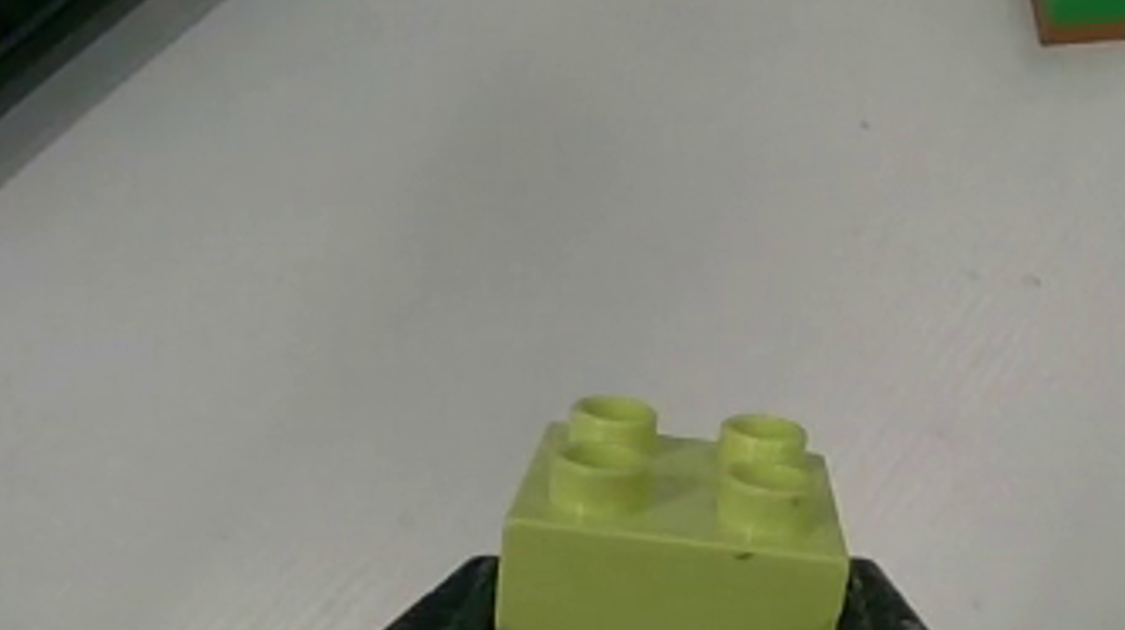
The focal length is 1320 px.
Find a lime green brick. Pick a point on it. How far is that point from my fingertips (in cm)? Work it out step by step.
Where the fingertips would meet: at (655, 591), depth ~ 14.9 cm
Lime green brick: at (668, 567), depth ~ 11.7 cm
Forward = object depth - fingertip depth = 11.7 - 14.9 = -3.2 cm
Right of the fingertips ~ 0.2 cm
Down from the fingertips ~ -0.6 cm
Distance = sqrt(forward**2 + right**2 + down**2) = sqrt((-3.2)**2 + 0.2**2 + (-0.6)**2) = 3.3 cm
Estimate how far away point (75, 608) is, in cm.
33.6
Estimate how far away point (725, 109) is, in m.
0.389
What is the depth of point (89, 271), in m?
0.370
